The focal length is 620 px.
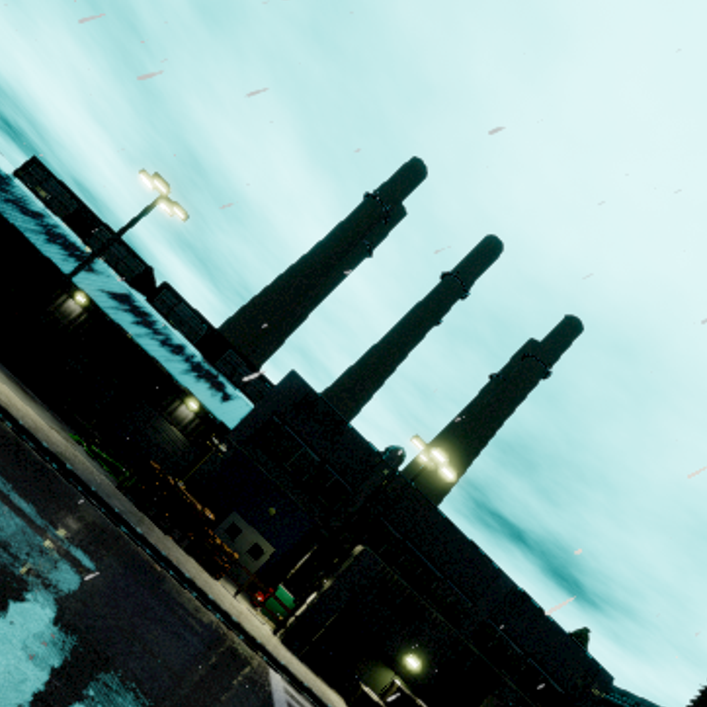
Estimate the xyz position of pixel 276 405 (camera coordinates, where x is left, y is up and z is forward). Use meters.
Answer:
(4.09, -3.06, 33.32)

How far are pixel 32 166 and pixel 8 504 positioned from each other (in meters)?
40.1

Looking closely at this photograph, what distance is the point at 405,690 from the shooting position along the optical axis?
72.7 ft

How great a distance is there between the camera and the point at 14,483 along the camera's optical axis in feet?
44.5

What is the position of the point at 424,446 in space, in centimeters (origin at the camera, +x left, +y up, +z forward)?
(-299, -409, 2580)

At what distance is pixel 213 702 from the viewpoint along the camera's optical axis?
35.1ft

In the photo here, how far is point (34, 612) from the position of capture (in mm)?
8100

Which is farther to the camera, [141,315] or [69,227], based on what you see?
[69,227]

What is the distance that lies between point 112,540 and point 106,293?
23634mm

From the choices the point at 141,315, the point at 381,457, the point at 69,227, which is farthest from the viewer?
the point at 69,227

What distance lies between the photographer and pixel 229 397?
3867 centimetres

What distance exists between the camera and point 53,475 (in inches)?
707

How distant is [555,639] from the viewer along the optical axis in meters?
32.6

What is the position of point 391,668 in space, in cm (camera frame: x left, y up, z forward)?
(-153, -1287, 2351)

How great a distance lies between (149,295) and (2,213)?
10864 mm

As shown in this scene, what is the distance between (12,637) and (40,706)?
1215 millimetres

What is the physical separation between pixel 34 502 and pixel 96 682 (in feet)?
22.5

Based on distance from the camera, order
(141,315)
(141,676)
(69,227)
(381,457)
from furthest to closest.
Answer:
(69,227), (141,315), (381,457), (141,676)

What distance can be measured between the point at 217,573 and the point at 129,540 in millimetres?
8182

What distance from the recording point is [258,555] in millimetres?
31375

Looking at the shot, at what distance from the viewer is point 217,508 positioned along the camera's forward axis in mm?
31380
